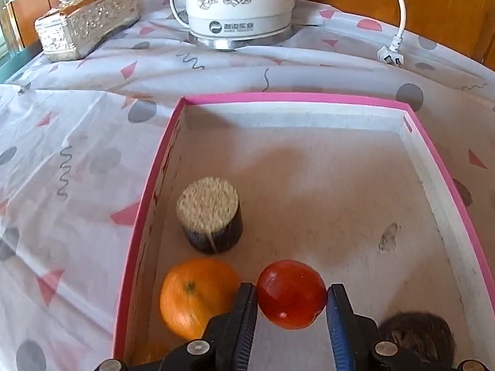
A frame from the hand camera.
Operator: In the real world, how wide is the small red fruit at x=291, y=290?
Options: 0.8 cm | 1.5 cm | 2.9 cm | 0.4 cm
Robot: 2.9 cm
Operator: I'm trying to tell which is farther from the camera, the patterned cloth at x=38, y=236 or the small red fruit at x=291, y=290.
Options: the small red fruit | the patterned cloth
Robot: the patterned cloth
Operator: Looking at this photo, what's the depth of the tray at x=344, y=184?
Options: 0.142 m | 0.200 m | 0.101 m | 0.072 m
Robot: 0.200 m
